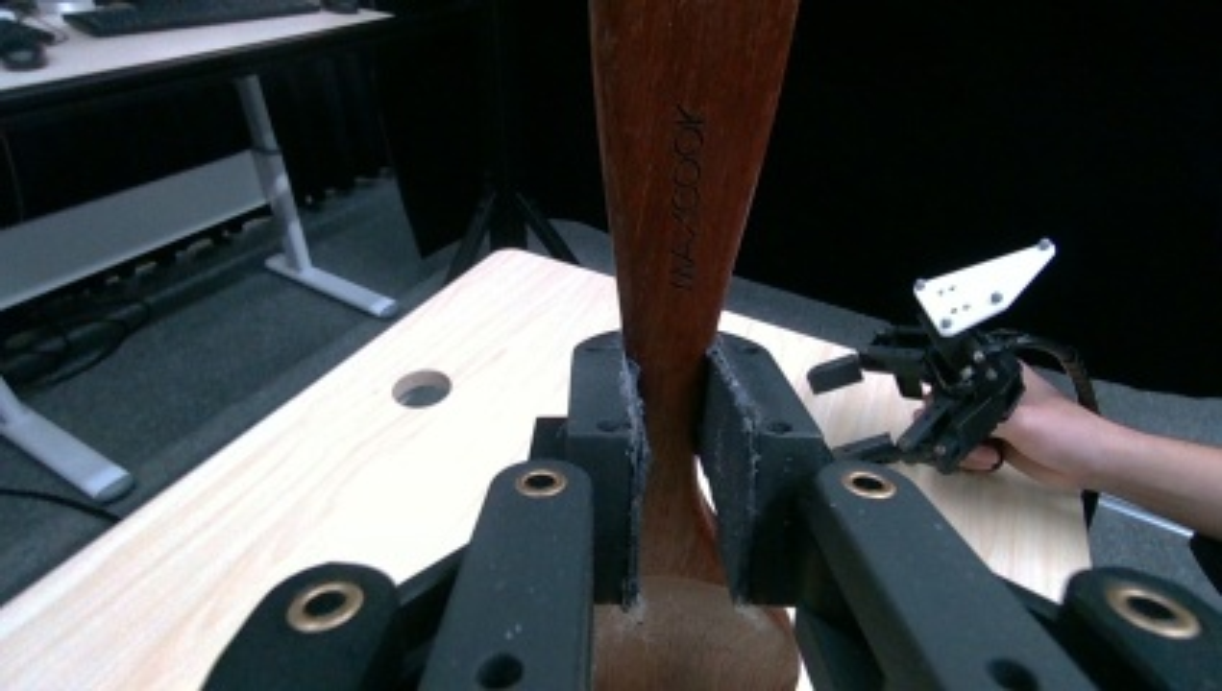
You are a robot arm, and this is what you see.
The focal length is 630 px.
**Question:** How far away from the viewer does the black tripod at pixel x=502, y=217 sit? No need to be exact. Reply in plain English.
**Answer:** The camera sees the black tripod at pixel x=502, y=217 at a depth of 149 centimeters.

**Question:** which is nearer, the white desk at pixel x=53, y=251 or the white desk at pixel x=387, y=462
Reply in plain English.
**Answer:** Of the white desk at pixel x=53, y=251 and the white desk at pixel x=387, y=462, the lower depth value goes to the white desk at pixel x=387, y=462.

